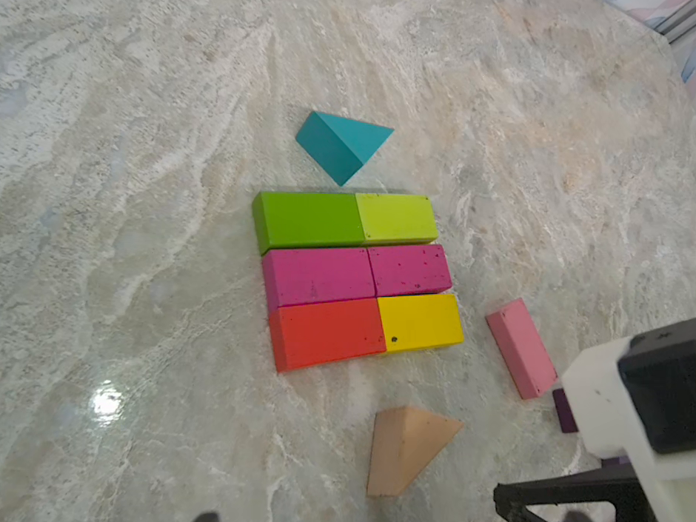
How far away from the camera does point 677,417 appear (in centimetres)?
14.2

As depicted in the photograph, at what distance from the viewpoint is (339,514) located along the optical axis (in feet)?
0.832

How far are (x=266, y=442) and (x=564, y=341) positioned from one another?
0.813ft

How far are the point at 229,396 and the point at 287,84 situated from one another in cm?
18.5

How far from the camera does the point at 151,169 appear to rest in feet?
0.861

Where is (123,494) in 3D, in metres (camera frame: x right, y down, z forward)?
(-0.090, 0.089, 0.215)

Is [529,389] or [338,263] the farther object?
[529,389]

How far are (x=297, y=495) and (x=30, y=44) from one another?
241 millimetres

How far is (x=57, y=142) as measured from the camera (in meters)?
0.245

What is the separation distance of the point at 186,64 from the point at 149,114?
4.1 centimetres

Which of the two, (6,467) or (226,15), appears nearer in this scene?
(6,467)

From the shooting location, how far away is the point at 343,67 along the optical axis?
13.92 inches

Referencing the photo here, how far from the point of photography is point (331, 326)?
10.50 inches

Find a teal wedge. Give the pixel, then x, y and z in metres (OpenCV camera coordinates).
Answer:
[340, 144], at (-0.003, -0.065, 0.295)

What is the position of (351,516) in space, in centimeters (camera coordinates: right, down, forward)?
(0.3, 12.1, 25.6)

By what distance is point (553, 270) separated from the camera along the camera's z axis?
400 mm

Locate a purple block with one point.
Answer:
(565, 408)

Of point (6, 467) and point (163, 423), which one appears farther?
point (163, 423)

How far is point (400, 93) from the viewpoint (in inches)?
14.72
